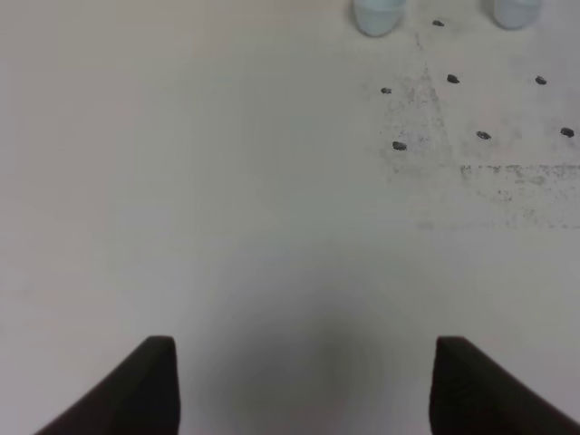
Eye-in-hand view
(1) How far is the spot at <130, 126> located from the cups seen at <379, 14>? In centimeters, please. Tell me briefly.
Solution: ~23.8 cm
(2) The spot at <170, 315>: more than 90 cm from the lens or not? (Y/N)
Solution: N
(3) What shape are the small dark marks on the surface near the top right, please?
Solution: Small, roughly oval spots
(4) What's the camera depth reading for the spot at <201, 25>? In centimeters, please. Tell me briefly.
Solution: 51.9 cm.
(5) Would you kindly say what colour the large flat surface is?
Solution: The surface is a pale grey.
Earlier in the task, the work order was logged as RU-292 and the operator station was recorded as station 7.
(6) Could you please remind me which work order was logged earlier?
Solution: The work order logged earlier was RU-292.
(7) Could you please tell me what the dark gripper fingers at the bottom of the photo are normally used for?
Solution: They are normally used for grasping and holding objects.
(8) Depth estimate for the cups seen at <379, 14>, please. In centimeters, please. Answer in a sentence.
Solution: The depth is 49.3 cm.
